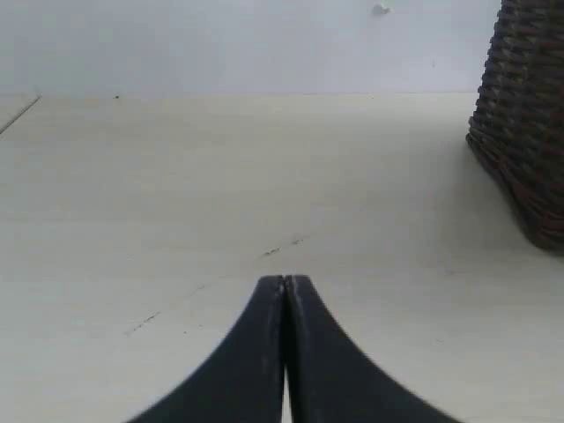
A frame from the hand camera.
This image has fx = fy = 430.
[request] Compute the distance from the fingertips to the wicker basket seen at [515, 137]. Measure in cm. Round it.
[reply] 38 cm.
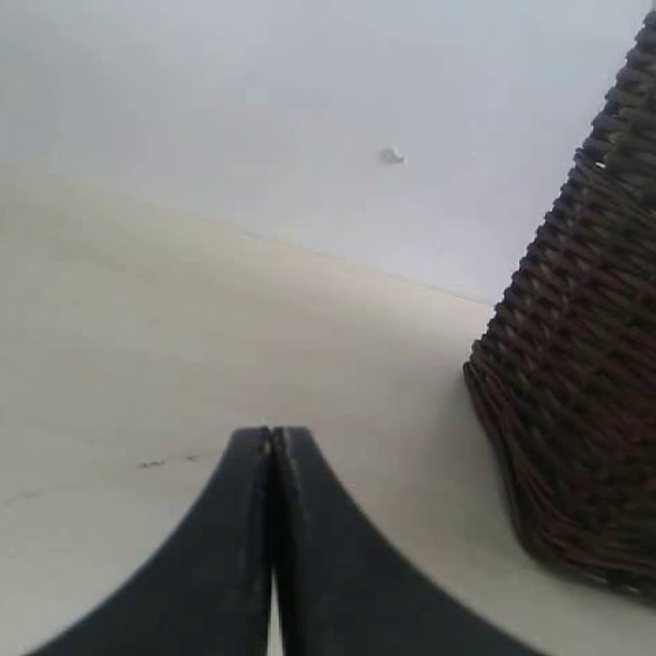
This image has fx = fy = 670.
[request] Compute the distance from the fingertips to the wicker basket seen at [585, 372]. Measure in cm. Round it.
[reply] 32 cm.
